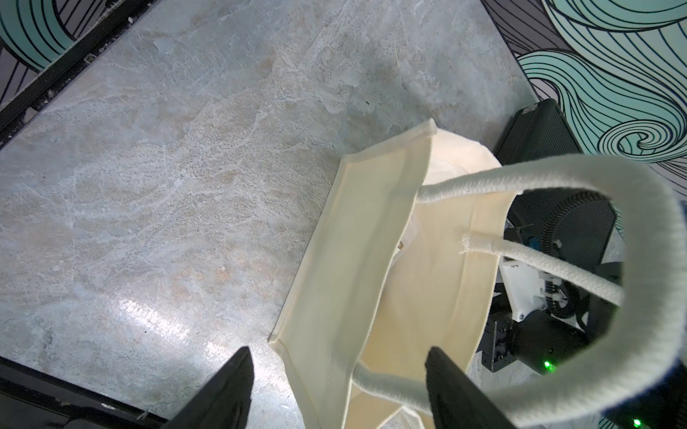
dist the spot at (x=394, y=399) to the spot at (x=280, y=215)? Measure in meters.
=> 0.215
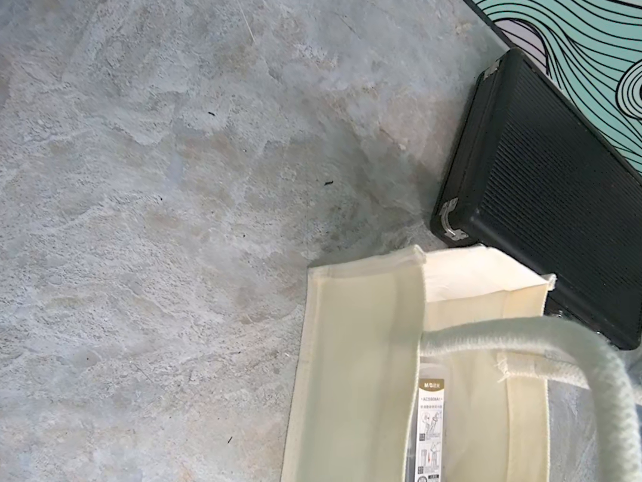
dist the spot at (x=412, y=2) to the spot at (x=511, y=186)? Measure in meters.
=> 0.233
